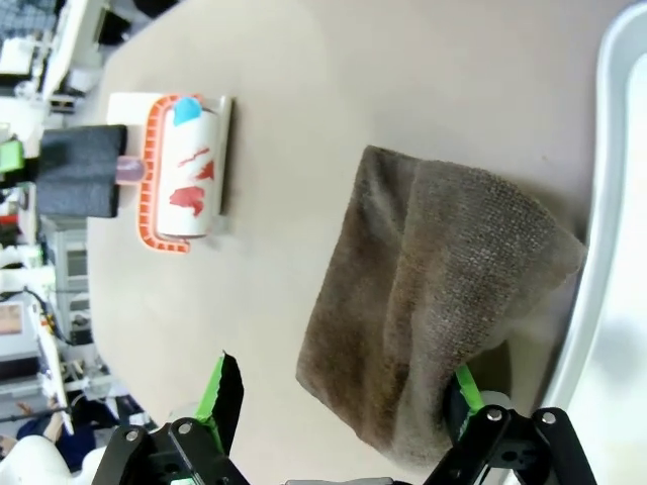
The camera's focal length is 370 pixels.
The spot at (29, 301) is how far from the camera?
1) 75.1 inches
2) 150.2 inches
1) 75.1 inches
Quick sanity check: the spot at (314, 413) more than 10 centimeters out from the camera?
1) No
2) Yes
2) Yes
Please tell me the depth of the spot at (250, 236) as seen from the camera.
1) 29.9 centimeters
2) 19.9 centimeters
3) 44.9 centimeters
1) 29.9 centimeters
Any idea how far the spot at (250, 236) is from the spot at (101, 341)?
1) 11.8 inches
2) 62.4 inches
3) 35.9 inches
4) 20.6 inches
4) 20.6 inches
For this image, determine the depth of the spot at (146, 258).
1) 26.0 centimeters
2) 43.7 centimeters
2) 43.7 centimeters
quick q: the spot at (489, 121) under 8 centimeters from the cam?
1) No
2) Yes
1) No
